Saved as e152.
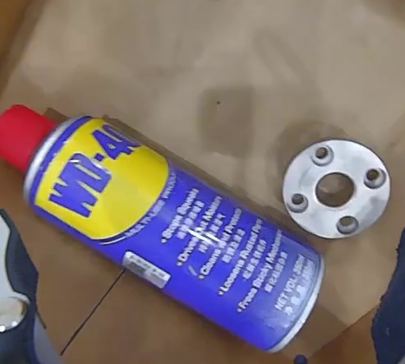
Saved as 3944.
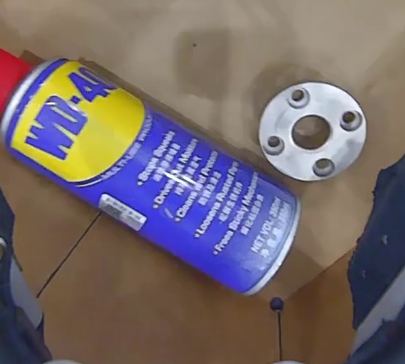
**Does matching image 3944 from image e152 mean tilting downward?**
yes

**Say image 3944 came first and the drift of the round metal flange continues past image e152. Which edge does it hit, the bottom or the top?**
the bottom

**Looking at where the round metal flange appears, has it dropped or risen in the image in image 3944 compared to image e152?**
risen

